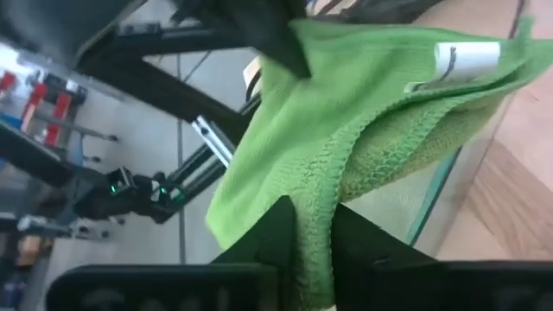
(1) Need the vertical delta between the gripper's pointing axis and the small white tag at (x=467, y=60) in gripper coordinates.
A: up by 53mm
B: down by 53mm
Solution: A
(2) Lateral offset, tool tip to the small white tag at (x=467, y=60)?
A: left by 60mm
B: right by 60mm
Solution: B
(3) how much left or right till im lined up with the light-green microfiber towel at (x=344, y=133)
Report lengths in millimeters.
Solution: right by 12mm
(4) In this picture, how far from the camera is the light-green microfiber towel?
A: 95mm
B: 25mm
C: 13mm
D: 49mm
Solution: A
